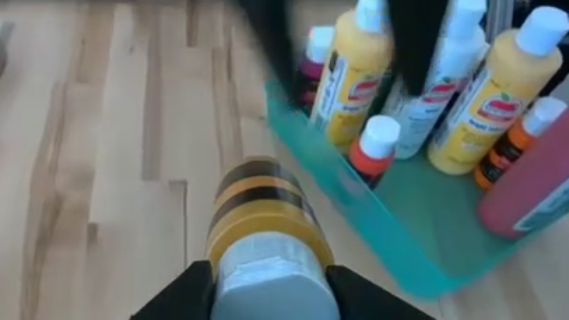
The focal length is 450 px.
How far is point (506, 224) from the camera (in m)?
0.39
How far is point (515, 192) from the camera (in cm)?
37.0
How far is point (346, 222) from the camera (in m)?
0.41
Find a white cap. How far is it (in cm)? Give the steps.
Position in the image: (545, 30)
Endpoints: (527, 18), (558, 43)
Size in pixels = sqrt((558 - 527)**2 + (43 - 18)**2) = 40 px
Physical size ~ 2.7 cm
Distance from the camera = focal length * physical size / size in pixels = 450 * 2.7 / 40 = 30.4 cm
